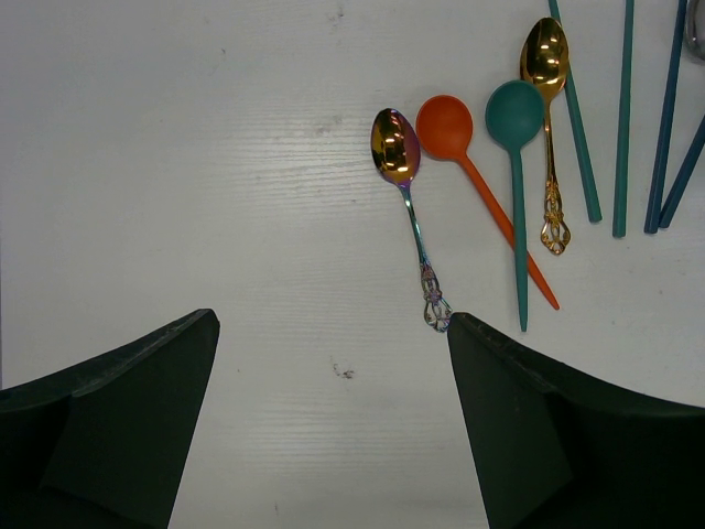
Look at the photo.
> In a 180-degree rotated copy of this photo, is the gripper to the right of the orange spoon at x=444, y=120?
Yes.
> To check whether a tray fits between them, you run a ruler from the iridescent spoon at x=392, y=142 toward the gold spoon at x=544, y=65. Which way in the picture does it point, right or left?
Right.
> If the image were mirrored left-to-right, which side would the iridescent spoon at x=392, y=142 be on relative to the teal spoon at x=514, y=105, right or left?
Right.
